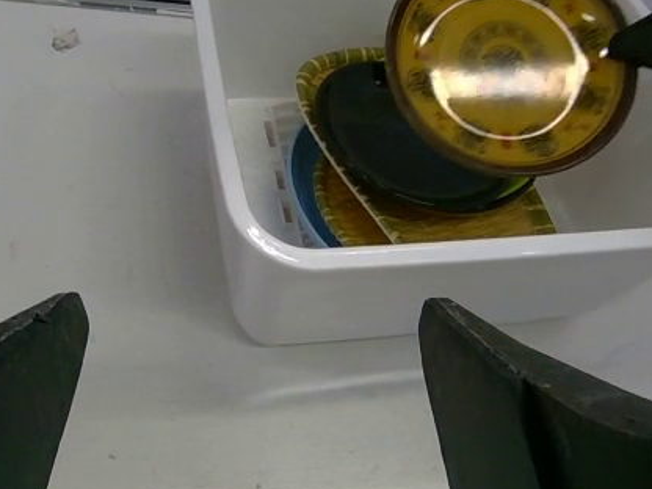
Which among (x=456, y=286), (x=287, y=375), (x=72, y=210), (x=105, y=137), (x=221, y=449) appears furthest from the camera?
(x=105, y=137)

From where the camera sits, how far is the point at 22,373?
0.364 ft

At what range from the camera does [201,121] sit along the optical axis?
54.2 centimetres

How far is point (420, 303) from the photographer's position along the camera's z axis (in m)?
0.385

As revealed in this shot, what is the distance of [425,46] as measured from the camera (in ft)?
1.238

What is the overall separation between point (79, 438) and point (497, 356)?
0.345m

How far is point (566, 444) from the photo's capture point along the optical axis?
0.254 feet

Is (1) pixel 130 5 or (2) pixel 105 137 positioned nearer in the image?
(2) pixel 105 137

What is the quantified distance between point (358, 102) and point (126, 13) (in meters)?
0.299

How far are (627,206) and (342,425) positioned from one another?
0.289 metres

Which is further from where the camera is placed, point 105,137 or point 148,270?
point 105,137

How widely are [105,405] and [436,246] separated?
0.239 meters

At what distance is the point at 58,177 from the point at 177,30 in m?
0.213

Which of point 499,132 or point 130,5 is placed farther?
point 130,5

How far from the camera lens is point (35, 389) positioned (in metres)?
0.117

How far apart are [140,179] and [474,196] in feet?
0.858

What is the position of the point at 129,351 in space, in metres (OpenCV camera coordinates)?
(-0.136, 0.074, 0.415)

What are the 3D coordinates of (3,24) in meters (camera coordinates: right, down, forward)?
(-0.304, -0.209, 0.552)

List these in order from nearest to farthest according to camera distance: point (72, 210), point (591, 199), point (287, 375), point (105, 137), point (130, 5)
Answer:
point (287, 375) → point (72, 210) → point (105, 137) → point (591, 199) → point (130, 5)

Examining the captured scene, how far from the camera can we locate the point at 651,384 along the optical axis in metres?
0.501

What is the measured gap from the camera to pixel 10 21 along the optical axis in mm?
557

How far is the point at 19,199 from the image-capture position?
0.457 meters

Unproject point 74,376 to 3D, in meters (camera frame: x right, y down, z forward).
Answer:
(-0.060, 0.032, 0.143)
